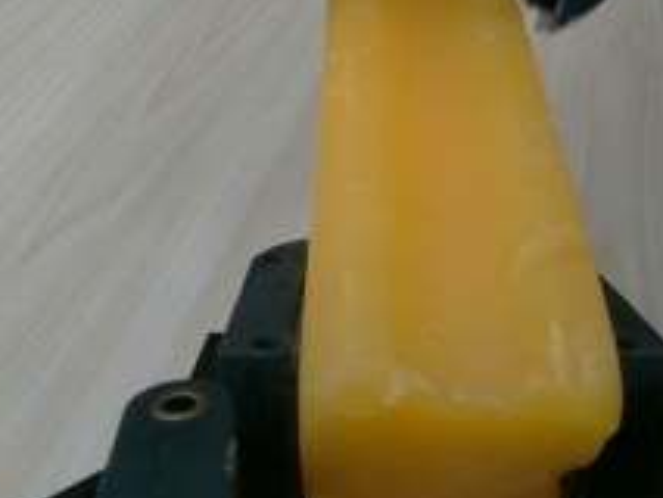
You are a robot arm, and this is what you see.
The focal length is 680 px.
**Question:** the depth at the yellow grooved bar at [446, 259]? No need to be exact.
**Answer:** 3 inches

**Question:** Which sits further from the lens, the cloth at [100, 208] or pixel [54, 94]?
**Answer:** No cloth in view, so I can't say.

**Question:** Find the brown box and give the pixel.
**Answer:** I'd need a view that shows the brown box, and this one doesn't.

